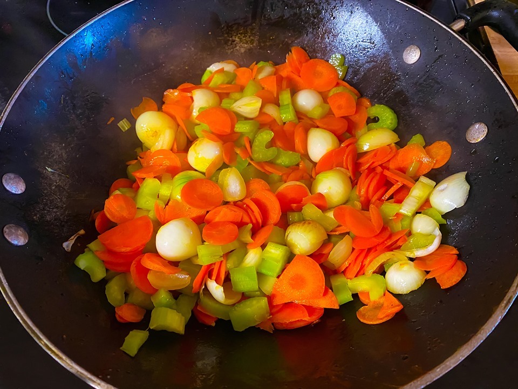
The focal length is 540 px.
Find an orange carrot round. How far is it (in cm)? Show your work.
Location: (202, 194)
Opposite edges: (181, 191), (222, 197)
Span in pixels = sqrt((222 - 181)^2 + (197 - 191)^2) = 41 px
Physical span: about 2.5 cm
Distance from the camera = focal length * physical span / span in pixels = 540 * 2.5 / 41 = 32.9 cm
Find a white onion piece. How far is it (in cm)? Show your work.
Location: (450, 193)
Opposite edges: (435, 208), (467, 172)
Span in pixels = sqrt((467 - 435)^2 + (208 - 172)^2) = 48 px
Physical span: about 2.9 cm
Distance from the camera = focal length * physical span / span in pixels = 540 * 2.9 / 48 = 32.6 cm
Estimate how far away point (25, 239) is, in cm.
29.9
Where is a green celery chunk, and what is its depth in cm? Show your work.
Location: (319, 217)
Opposite edges: (302, 207), (335, 227)
Span in pixels = sqrt((335 - 302)^2 + (227 - 207)^2) = 39 px
Physical span: about 2.4 cm
Distance from the camera = focal length * physical span / span in pixels = 540 * 2.4 / 39 = 33.2 cm
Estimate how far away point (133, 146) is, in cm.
38.2
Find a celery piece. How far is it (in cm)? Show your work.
Location: (368, 285)
Opposite edges: (347, 283), (386, 287)
Span in pixels = sqrt((386 - 347)^2 + (287 - 283)^2) = 39 px
Physical span: about 2.3 cm
Distance from the camera = focal length * physical span / span in pixels = 540 * 2.3 / 39 = 31.8 cm
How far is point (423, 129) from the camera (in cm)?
36.5
